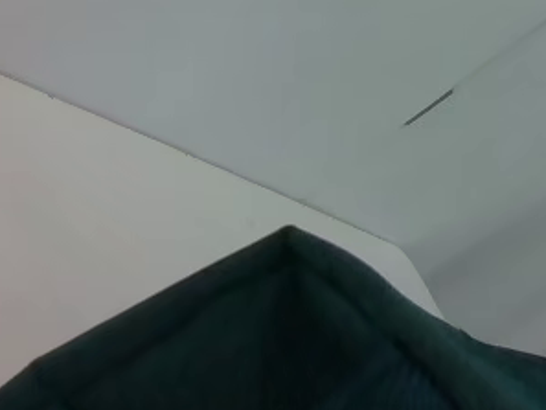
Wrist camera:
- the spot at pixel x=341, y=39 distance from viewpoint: 0.69 m
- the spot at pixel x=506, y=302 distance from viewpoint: 1.34 m
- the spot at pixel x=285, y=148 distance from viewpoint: 0.78 m
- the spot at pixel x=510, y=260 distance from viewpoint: 1.21 m
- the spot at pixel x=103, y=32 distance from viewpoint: 0.59 m
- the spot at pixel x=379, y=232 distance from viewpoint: 0.99 m
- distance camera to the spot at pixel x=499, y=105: 0.87 m
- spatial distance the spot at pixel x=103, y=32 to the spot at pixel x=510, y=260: 0.73 m
